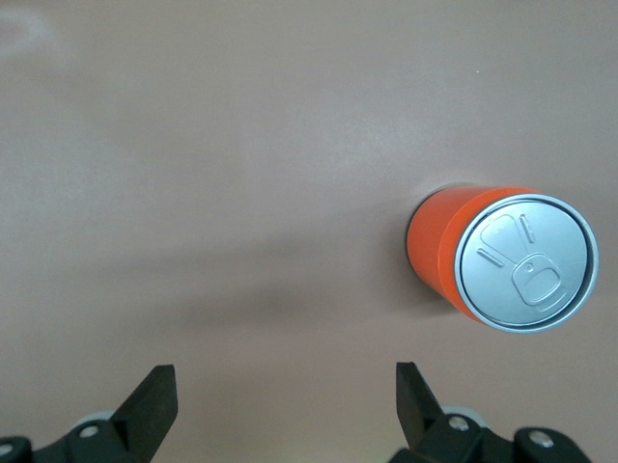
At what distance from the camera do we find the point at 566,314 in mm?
436

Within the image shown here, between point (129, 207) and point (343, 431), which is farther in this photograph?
point (343, 431)

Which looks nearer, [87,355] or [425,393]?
[425,393]

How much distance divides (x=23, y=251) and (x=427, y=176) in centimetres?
70.4

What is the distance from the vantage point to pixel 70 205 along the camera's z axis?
0.632m

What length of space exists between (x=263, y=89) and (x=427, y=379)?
0.575 meters

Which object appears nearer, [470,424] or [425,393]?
[470,424]

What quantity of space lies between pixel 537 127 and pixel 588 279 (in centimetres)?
28.5

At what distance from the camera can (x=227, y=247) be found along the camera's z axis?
638 mm

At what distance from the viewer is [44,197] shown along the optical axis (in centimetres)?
63.1

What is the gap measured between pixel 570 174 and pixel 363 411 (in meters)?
0.541

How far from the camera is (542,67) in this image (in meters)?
0.590

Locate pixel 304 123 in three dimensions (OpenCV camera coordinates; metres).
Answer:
(-0.011, -0.178, 0.608)

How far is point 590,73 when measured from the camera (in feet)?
1.935

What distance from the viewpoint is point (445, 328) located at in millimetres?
651

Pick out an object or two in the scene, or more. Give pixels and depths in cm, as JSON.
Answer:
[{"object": "can", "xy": [502, 256], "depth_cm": 42.9}]

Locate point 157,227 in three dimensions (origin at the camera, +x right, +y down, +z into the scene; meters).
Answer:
(-0.262, -0.010, 0.635)

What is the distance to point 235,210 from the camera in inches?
24.78
